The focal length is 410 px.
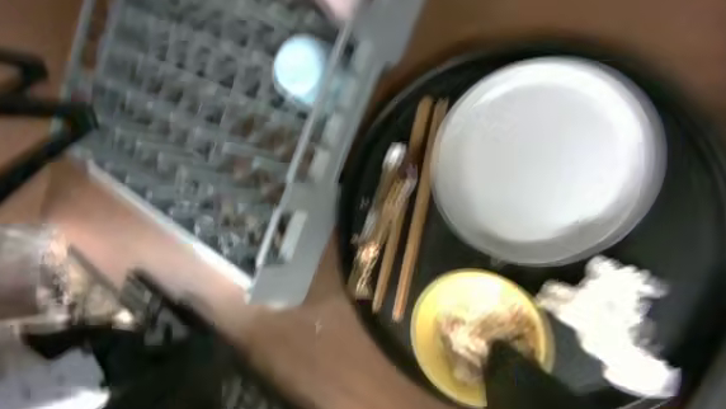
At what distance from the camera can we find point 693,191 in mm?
340

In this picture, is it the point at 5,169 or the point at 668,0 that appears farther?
the point at 668,0

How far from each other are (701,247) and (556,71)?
18.8 cm

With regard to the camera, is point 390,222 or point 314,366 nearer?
point 390,222

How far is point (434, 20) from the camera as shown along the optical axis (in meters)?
0.46

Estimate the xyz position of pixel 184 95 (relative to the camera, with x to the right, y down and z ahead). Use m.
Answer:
(-0.272, -0.165, 0.618)

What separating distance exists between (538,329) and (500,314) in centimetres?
3.9

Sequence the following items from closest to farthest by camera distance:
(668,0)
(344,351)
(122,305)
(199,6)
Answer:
(668,0)
(344,351)
(199,6)
(122,305)

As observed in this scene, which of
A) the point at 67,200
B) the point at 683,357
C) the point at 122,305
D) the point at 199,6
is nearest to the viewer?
the point at 683,357

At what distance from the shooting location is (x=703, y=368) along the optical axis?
32.1cm

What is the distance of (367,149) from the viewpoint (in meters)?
0.47

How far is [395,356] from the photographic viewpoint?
442 mm

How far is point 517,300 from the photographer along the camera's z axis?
37.7 cm

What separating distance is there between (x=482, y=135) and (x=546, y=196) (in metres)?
0.09

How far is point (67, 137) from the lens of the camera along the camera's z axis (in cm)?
20.7

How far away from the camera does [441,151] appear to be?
0.42 metres

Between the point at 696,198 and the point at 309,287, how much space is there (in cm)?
39.7

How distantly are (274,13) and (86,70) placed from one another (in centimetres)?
36.2

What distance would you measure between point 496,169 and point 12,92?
39.2 cm

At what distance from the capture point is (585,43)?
0.39 meters

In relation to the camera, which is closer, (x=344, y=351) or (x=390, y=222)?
(x=390, y=222)

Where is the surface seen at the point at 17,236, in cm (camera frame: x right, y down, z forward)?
(-190.3, 17.9, 218.9)

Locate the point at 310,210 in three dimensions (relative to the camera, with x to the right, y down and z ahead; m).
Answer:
(-0.058, 0.006, 0.453)
